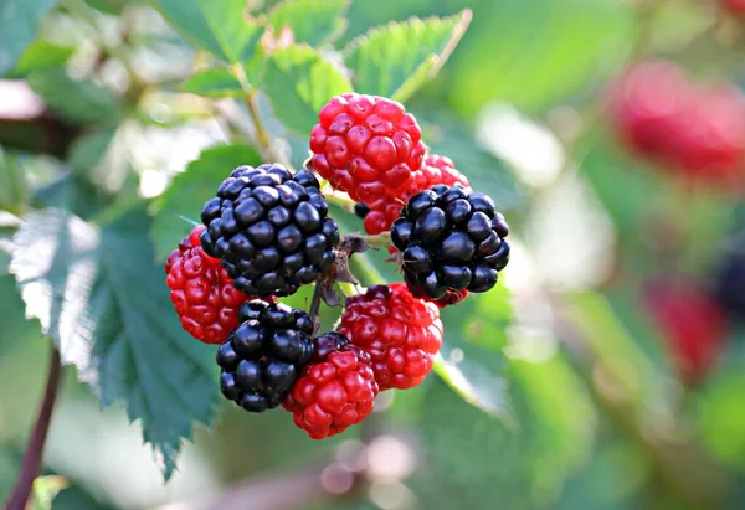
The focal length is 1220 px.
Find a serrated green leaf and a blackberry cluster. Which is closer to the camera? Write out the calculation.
Serrated green leaf: pixel (116, 323), depth ≈ 21.1 cm
Blackberry cluster: pixel (309, 248), depth ≈ 17.7 cm
Compare the depths: 17.7 < 21.1
Closer: blackberry cluster
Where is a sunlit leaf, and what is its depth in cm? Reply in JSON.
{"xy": [402, 53], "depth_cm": 20.4}
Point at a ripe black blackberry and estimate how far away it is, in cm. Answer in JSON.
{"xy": [270, 230], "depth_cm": 17.6}
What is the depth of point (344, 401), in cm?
18.0
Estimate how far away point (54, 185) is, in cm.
24.6
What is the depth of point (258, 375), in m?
0.180
